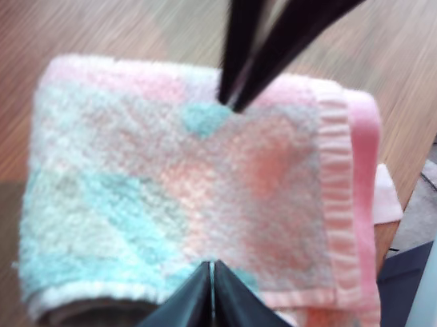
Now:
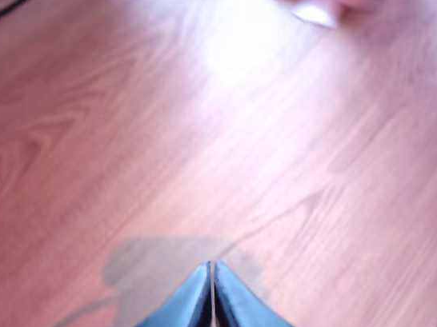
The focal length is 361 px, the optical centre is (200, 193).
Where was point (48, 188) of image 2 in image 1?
out of view
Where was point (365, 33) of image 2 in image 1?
out of view
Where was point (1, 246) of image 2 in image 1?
out of view
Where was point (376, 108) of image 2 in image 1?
hidden
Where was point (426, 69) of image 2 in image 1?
out of view
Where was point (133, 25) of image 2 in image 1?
out of view
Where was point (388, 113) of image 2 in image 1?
hidden
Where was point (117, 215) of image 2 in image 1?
out of view
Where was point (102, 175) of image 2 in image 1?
out of view
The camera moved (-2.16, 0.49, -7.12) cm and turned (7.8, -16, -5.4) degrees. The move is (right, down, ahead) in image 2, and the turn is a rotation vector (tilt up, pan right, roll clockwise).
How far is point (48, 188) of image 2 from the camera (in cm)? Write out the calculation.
Match in image 1: out of view, so can't triangulate
Depth ≈ 25.3 cm
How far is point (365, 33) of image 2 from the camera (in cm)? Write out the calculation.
Match in image 1: out of view, so can't triangulate
Depth ≈ 29.9 cm
